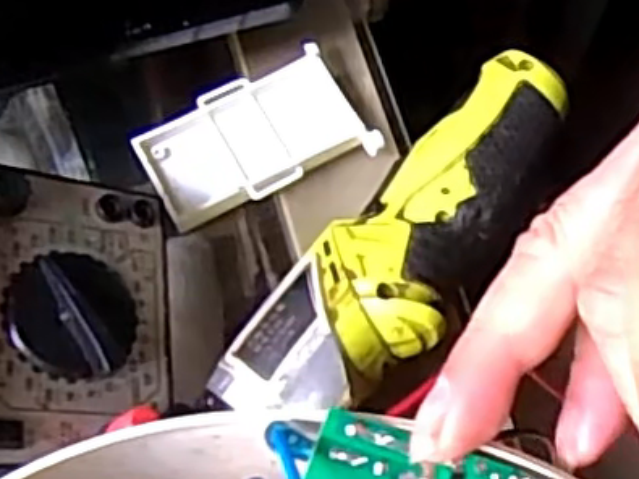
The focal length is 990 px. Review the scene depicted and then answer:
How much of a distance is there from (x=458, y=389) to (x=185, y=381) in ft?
1.267

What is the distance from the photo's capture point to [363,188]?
429 mm

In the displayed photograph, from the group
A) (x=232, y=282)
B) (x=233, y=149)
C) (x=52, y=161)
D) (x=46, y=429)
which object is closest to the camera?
(x=46, y=429)

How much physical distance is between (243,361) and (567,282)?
161 millimetres

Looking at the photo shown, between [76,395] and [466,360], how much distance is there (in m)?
0.172

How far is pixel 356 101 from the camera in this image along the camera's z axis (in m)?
0.449

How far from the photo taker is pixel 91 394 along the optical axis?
1.118ft

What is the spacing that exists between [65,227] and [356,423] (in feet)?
0.597

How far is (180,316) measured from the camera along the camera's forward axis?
0.583 meters

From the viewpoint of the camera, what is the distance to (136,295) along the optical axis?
36.5cm

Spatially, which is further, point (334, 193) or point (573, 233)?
point (334, 193)

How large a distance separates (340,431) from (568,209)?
0.070 meters

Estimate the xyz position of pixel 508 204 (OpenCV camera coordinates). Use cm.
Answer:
(6.9, -1.3, 36.5)

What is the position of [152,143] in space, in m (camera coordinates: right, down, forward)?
(-0.072, -0.041, 0.427)

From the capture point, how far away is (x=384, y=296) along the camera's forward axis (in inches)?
13.58

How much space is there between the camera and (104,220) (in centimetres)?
37.1

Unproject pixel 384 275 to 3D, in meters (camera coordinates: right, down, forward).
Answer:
(0.023, 0.013, 0.348)

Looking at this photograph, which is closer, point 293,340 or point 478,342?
point 478,342

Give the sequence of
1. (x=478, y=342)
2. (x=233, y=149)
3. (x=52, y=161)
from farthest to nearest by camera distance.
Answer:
(x=52, y=161), (x=233, y=149), (x=478, y=342)

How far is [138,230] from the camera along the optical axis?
376 mm

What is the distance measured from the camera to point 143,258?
1.222ft

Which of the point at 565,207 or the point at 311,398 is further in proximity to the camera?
the point at 311,398

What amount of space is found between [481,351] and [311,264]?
155 millimetres
